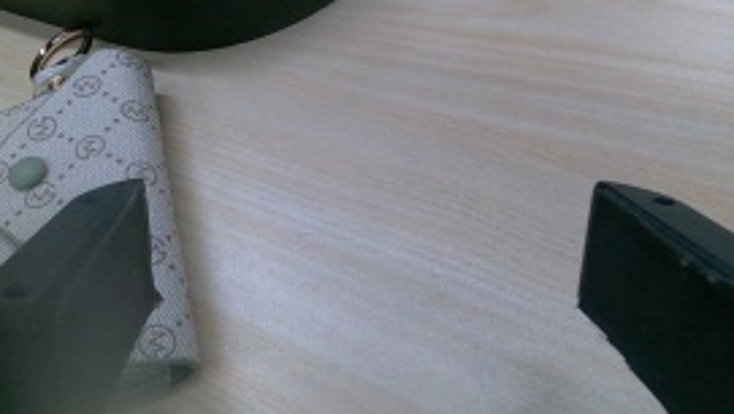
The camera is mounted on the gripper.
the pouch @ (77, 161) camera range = 0.155 meters.
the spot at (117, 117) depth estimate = 0.164 meters.
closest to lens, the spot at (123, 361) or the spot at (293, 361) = The spot at (123, 361).
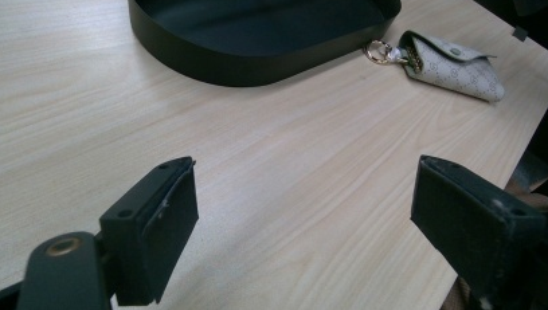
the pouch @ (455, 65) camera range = 0.286 meters.
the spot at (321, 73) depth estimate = 0.257 meters.
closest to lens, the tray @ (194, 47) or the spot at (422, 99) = The tray @ (194, 47).
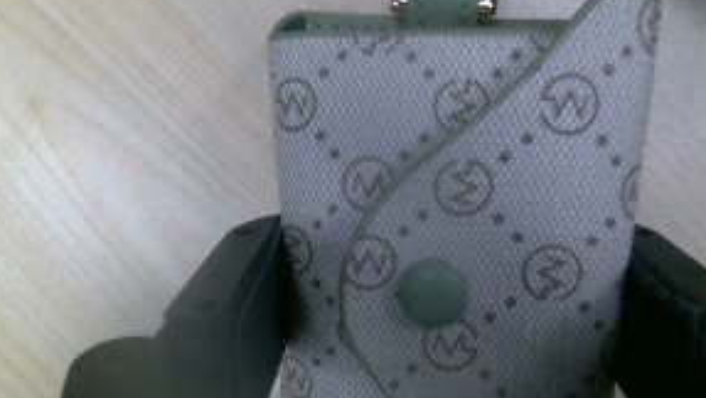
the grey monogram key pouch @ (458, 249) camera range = 0.072 meters.
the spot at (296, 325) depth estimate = 0.083 meters.
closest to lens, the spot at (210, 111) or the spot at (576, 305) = The spot at (576, 305).
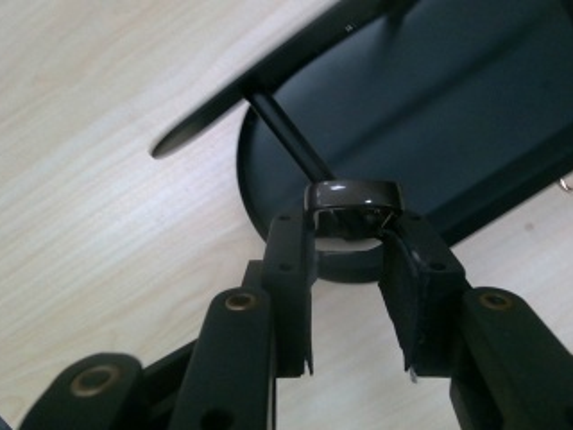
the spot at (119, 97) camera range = 0.259 meters.
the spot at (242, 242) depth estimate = 0.274 meters.
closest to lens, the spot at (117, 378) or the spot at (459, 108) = The spot at (117, 378).
